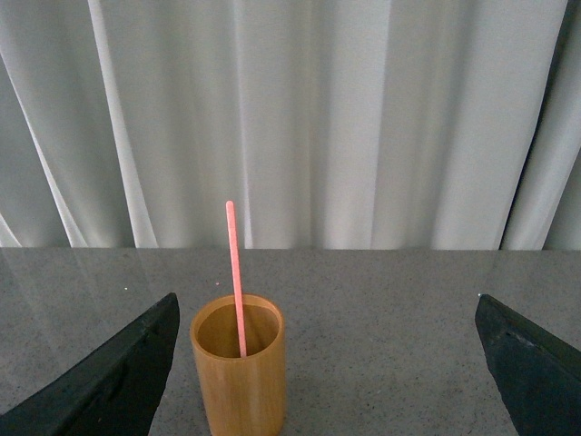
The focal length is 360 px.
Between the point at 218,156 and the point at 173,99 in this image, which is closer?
the point at 173,99

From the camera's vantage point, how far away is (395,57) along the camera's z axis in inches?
18.68

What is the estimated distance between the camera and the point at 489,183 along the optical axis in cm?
57.1

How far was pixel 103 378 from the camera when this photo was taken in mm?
67

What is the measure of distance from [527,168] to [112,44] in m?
0.634

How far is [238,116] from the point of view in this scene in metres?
0.528

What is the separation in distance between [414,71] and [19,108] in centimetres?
58.5

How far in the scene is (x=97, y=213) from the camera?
62.6 centimetres

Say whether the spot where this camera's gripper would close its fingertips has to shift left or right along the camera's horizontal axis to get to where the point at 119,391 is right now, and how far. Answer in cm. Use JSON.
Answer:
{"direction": "left", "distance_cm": 4.2}

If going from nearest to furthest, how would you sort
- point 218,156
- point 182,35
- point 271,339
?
point 271,339 < point 182,35 < point 218,156

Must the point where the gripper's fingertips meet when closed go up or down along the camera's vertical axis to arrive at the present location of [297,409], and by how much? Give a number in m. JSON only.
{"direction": "down", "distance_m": 0.173}

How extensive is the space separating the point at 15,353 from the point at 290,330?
13.61 inches

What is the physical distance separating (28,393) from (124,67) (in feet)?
1.362

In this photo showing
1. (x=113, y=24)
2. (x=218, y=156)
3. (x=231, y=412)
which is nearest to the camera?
(x=231, y=412)

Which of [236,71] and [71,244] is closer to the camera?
[236,71]

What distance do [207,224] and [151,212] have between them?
9.9 centimetres

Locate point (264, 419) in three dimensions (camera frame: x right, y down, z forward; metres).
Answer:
(-0.023, 0.174, 0.318)

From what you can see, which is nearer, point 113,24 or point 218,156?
point 113,24

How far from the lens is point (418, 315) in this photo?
1.625 ft

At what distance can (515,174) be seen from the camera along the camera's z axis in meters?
0.563

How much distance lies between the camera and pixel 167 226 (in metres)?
0.629

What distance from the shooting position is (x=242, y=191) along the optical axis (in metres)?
0.590

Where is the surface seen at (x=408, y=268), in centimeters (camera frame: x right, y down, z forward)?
(19.2, 7.4, 58.7)

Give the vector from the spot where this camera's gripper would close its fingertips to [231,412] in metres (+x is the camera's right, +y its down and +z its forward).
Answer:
(-0.059, 0.138, 0.203)

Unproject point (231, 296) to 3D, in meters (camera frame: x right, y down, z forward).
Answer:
(-0.057, 0.069, 0.341)

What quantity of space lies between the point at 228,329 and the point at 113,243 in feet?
1.380

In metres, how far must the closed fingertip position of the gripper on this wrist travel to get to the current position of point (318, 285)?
0.460
